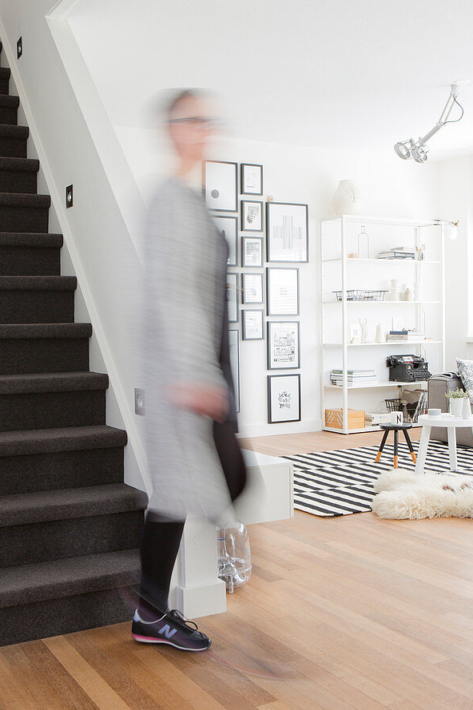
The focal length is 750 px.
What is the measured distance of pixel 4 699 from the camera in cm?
198

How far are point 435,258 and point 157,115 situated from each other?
659 centimetres

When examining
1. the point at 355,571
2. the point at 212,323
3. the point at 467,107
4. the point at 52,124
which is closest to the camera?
the point at 212,323

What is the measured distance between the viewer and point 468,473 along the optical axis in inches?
202

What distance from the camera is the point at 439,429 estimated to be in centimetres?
659

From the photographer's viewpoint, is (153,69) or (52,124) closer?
(52,124)

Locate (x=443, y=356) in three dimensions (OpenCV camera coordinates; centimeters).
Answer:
(224, 2, 811)

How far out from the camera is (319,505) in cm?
431

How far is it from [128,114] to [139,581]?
15.9 feet

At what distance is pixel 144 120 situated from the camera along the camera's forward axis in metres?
6.54

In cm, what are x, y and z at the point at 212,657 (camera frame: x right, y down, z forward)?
(-7, 92, 225)

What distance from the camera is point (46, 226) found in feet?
12.6

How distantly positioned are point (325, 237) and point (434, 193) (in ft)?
5.26

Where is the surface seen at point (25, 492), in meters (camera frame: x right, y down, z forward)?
(-0.78, 0.51, 2.73)

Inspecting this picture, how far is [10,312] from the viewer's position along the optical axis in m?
3.36

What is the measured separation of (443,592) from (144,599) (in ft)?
4.04

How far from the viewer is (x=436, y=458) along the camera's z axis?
576 centimetres

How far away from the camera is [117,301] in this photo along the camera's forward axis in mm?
3018

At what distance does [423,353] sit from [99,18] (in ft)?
16.8

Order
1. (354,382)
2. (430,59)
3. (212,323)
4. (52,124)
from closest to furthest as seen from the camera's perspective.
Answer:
(212,323) → (52,124) → (430,59) → (354,382)

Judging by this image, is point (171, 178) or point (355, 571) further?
point (355, 571)

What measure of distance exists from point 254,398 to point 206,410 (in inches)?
204

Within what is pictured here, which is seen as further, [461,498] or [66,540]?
[461,498]
